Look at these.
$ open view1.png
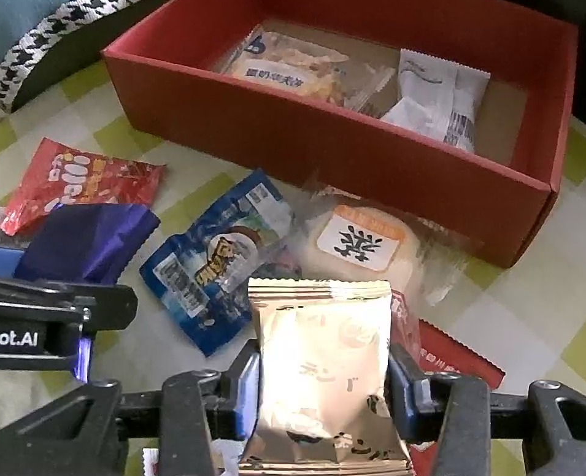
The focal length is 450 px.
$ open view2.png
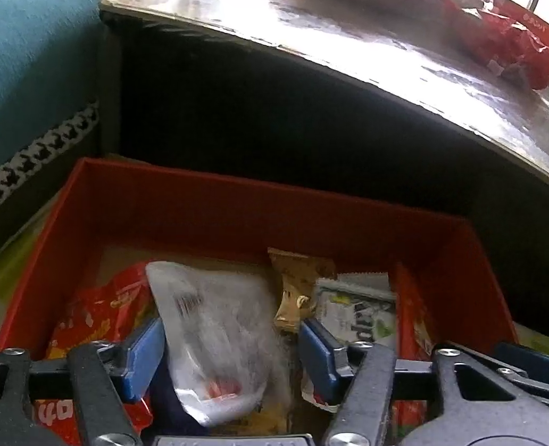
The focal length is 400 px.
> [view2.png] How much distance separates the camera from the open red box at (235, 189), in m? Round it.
0.25
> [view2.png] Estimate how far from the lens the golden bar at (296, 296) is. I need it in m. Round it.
0.25
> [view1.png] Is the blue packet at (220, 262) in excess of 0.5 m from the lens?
No
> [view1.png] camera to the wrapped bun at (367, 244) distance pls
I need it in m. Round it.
0.20
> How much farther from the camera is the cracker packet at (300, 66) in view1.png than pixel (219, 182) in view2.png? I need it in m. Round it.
0.05
